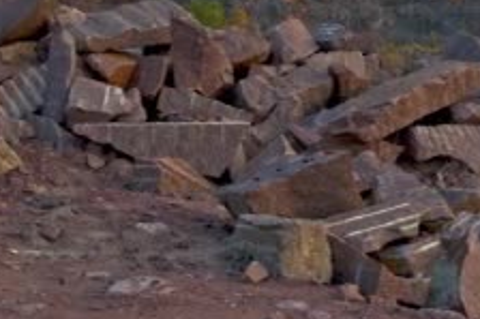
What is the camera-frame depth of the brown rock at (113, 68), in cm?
821.9
